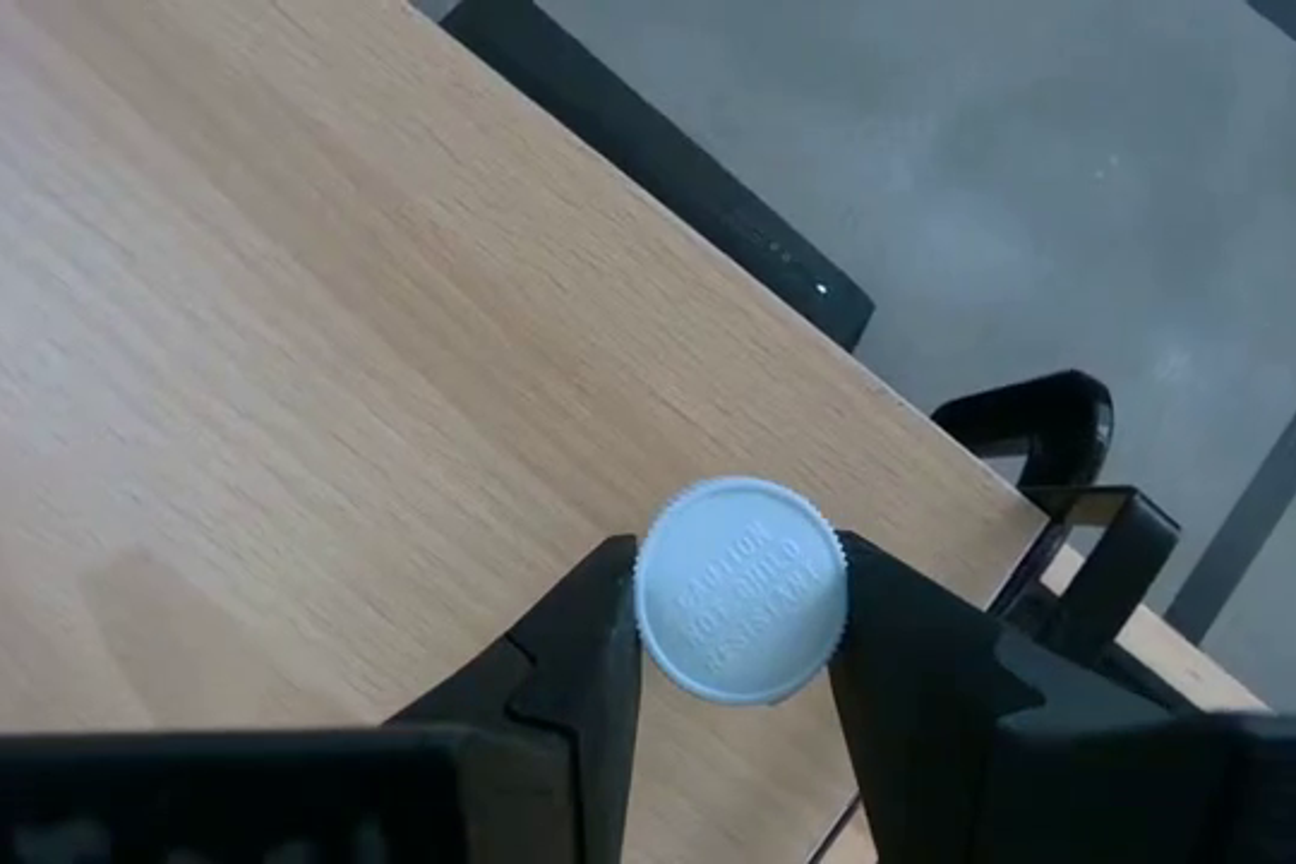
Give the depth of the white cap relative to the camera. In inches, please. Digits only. 3.5
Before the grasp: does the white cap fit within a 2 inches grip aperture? Yes
